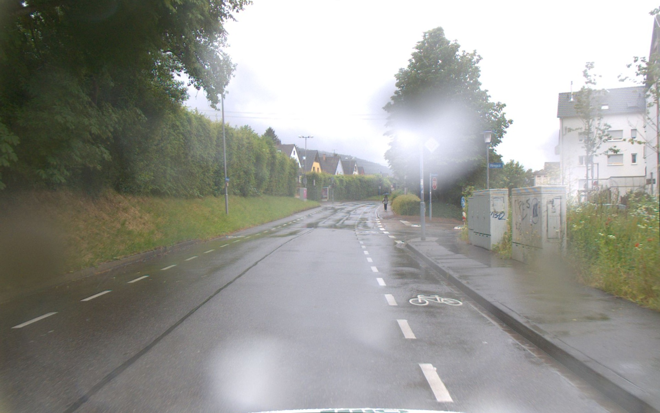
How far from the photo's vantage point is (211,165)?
32.9m

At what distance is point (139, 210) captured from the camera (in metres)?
20.2

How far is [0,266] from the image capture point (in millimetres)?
10211

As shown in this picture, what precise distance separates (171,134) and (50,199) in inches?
399

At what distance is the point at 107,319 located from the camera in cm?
735

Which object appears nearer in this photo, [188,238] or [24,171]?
[24,171]

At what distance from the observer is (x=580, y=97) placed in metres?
19.2

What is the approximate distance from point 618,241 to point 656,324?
2869 mm

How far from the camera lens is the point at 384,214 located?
147 feet

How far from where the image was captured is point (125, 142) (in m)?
18.6

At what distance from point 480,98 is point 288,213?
18.8 meters

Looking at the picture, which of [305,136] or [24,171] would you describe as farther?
[305,136]

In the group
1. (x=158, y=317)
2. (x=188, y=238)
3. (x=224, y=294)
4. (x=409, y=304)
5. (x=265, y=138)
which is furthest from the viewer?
(x=265, y=138)

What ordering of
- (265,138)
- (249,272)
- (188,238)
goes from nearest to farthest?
(249,272) < (188,238) < (265,138)

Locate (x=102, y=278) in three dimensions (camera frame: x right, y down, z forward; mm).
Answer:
(-4727, 1467, 11280)

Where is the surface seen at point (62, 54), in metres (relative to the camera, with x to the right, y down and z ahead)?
(-6.29, -3.26, 12.78)

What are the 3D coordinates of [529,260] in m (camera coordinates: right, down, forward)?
(4.15, 1.16, 11.85)

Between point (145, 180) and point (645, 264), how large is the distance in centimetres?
1977

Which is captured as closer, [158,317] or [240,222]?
[158,317]

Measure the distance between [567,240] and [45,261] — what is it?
422 inches

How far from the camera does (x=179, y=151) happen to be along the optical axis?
89.1ft

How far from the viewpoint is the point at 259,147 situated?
4721 centimetres

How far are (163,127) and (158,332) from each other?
19.4m
